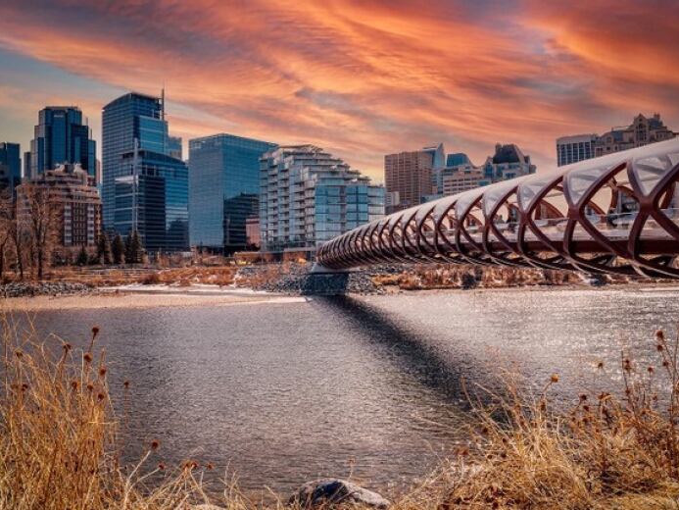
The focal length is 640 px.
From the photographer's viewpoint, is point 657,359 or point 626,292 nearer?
point 657,359

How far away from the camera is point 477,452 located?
40.4ft

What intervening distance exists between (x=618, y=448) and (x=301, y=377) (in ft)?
50.6

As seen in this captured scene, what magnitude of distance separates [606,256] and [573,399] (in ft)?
19.0

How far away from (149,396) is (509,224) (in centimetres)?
1426

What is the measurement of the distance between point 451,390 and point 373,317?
2548 cm

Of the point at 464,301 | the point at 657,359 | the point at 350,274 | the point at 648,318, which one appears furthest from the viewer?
the point at 350,274

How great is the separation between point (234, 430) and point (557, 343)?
61.9 feet

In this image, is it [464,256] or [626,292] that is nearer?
[464,256]

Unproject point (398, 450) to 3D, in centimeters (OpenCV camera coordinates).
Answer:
(127, 421, 1368)

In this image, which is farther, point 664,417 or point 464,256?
point 464,256

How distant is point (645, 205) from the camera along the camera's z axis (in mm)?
14272

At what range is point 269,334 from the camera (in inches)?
1356

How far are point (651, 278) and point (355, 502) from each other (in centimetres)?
1411

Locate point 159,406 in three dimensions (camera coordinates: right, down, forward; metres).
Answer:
(-5.15, 4.33, 18.26)

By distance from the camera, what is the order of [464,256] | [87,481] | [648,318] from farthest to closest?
1. [648,318]
2. [464,256]
3. [87,481]

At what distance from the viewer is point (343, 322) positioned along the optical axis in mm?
41688

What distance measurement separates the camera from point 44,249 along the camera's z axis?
254 ft

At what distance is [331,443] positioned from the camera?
568 inches

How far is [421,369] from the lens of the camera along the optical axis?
23.9 meters

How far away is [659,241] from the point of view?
49.3ft

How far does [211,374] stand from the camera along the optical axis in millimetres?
23125

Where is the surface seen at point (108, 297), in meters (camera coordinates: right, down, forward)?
(-21.93, 4.05, 60.65)
